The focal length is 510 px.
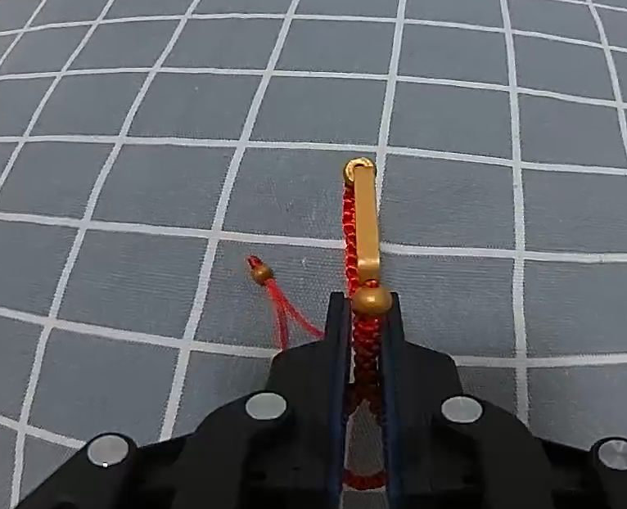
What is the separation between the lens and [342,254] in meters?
0.156

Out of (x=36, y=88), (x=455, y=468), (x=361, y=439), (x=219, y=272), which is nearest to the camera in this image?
(x=455, y=468)

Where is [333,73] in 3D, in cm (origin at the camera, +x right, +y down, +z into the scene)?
(0.7, -7.1, 19.0)

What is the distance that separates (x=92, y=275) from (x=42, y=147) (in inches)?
2.63

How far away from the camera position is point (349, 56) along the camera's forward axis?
0.194m

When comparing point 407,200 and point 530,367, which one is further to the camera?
point 407,200

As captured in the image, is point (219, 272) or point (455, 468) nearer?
point (455, 468)

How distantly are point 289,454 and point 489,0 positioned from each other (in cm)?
22.4

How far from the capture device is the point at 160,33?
0.208m

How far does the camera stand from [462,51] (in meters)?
0.194

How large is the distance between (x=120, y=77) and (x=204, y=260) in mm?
99

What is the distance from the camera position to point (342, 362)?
0.088 metres

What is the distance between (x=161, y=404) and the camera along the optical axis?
139mm

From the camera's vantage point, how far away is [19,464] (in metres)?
0.131

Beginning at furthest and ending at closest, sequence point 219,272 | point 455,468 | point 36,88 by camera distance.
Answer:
point 36,88 > point 219,272 > point 455,468

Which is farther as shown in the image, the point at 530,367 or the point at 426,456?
the point at 530,367

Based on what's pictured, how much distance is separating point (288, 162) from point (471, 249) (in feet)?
0.225

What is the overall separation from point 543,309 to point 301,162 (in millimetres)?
94

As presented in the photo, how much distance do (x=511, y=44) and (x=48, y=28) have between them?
0.230 metres

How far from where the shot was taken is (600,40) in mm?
195

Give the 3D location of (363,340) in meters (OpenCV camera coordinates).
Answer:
(0.010, 0.018, 0.103)

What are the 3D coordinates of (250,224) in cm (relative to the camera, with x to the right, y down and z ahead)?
(-2.0, -0.9, 16.2)

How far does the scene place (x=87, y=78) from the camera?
0.198m
